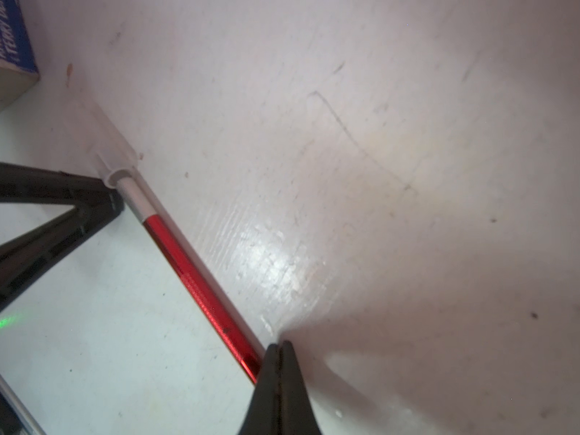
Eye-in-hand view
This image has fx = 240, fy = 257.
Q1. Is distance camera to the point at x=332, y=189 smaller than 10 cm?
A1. Yes.

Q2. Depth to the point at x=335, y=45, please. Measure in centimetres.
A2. 7.6 cm.

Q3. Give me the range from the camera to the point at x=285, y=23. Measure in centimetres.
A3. 7.9 cm.

